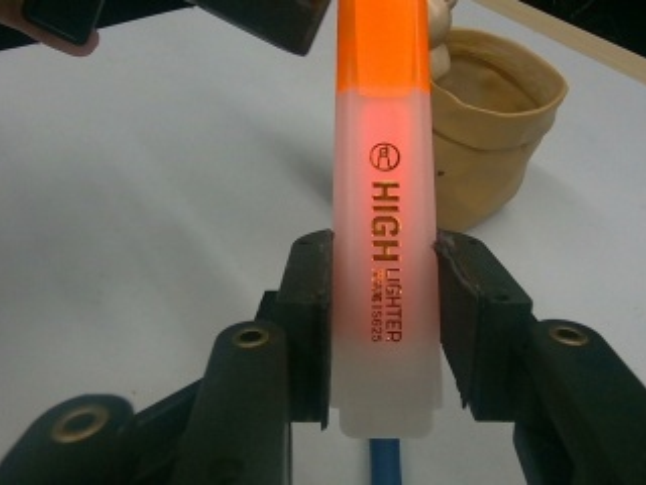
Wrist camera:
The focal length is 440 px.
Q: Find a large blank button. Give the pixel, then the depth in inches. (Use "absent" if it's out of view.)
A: absent
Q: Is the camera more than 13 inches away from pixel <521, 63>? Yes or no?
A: No
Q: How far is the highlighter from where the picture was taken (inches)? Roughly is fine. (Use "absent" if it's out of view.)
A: Roughly 3 inches
